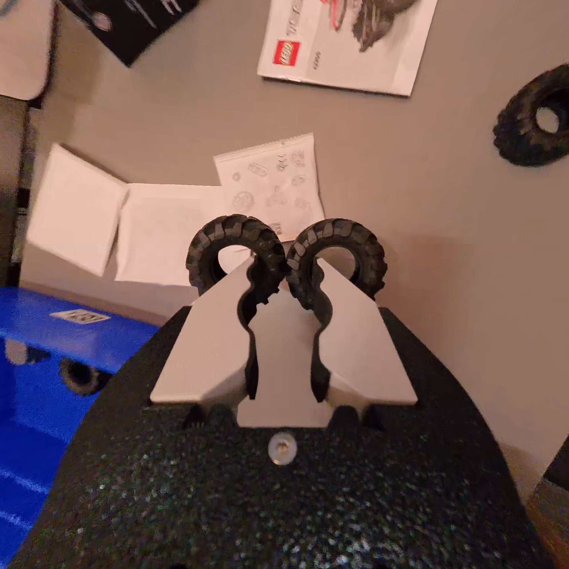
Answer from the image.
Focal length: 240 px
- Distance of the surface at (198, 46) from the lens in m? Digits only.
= 0.217
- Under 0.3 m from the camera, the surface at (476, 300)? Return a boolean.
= True
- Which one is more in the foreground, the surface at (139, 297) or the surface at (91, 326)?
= surface at (91, 326)
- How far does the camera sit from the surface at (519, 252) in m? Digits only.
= 0.189
